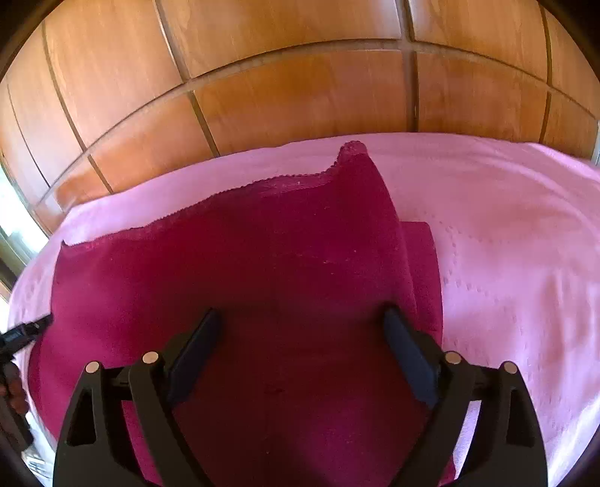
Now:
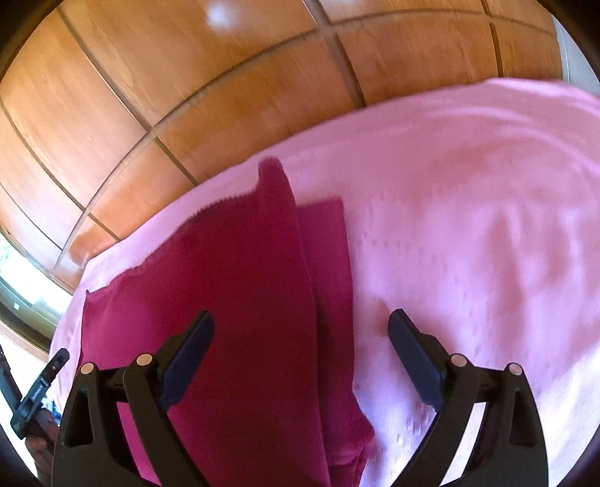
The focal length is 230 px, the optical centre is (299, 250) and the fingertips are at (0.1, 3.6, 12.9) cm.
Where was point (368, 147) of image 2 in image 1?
[431, 174]
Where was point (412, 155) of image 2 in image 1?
[476, 197]
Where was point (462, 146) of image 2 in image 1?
[518, 203]
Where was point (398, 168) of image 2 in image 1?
[465, 205]
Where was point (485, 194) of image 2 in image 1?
[540, 255]
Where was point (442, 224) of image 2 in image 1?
[510, 274]
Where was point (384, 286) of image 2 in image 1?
[465, 328]
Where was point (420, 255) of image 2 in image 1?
[495, 303]
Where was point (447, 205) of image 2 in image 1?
[513, 257]
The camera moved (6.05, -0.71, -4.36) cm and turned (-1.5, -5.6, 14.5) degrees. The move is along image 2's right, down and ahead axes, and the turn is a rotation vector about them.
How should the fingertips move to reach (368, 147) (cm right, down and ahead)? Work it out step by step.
Same point in image 1: (431, 174)
Lens distortion: too large to triangulate
Depth ≈ 24.0 cm
Right of the camera ≈ 8.0 cm
Down from the camera ≈ -12.0 cm
Offset = (right, down, depth) - fingertips = (8.0, -12.0, 24.0) - (0.1, 3.6, 12.9) = (7.9, -15.6, 11.1) cm
Would closing now pinch that exact spot? no
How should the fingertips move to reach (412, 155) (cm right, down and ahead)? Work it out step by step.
Same point in image 1: (476, 197)
Lens distortion: too large to triangulate
Depth ≈ 20.0 cm
Right of the camera ≈ 11.5 cm
Down from the camera ≈ -9.7 cm
Offset = (right, down, depth) - fingertips = (11.5, -9.7, 20.0) - (0.1, 3.6, 12.9) = (11.4, -13.3, 7.1) cm
Would closing now pinch that exact spot? no
